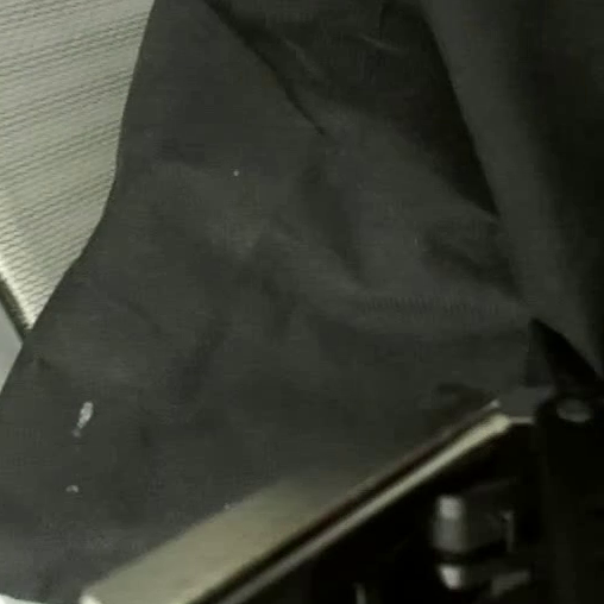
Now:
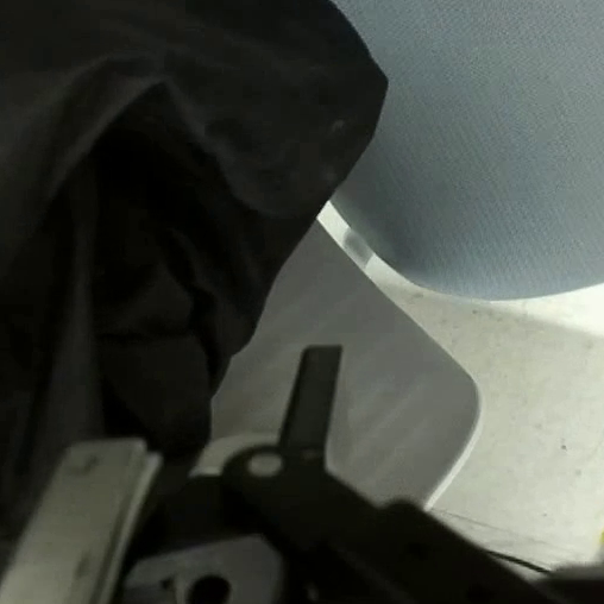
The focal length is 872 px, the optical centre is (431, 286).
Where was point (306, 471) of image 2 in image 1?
on the gripper
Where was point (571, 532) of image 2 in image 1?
out of view
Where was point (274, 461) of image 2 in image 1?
on the gripper
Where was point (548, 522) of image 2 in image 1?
out of view
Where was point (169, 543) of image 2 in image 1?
on the gripper
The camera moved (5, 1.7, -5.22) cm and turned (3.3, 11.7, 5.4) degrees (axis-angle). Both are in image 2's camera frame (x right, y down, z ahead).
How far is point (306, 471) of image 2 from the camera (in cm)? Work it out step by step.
In image 1: it moves with the camera, so can't triangulate
Estimated depth ≈ 11.3 cm
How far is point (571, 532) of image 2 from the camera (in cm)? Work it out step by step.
In image 1: out of view, so can't triangulate
Estimated depth ≈ 131.9 cm
